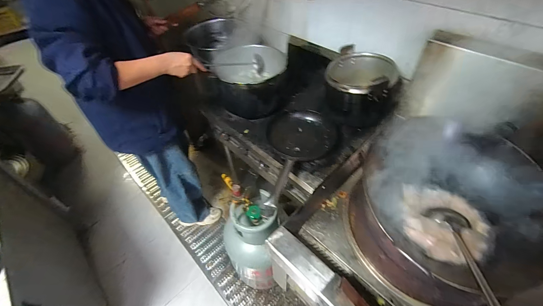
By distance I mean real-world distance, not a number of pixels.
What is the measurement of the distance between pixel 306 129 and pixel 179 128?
22.58 inches

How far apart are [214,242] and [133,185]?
0.78 meters

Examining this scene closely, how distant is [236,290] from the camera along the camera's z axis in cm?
136.9

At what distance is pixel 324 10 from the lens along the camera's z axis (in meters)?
1.25

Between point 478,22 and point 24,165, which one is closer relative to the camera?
point 478,22

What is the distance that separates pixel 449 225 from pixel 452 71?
1.710 ft

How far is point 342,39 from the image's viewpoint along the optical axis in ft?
4.17

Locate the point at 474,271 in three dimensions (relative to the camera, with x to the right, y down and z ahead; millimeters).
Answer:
(481, 281, 575)

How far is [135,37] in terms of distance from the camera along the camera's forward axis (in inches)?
33.53

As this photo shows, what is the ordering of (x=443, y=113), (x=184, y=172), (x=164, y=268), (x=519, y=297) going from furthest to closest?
(x=164, y=268), (x=184, y=172), (x=443, y=113), (x=519, y=297)

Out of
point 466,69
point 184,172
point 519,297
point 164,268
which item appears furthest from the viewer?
point 164,268

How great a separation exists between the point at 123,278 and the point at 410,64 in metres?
1.92

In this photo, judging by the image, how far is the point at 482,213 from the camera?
0.71 m

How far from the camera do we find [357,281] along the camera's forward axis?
71.7 cm

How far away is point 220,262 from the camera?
147.3cm

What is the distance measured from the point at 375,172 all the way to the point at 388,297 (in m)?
0.35

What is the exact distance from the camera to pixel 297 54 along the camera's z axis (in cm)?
147.4

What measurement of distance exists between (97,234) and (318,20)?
1.85 m

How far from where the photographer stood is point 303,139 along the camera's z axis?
3.579ft

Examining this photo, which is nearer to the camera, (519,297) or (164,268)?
(519,297)

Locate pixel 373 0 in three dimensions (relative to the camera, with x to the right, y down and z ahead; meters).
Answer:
(0.459, -0.683, 1.090)

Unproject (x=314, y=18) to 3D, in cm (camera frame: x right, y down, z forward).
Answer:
(23.0, -72.2, 130.6)

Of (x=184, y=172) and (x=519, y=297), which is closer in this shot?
(x=519, y=297)
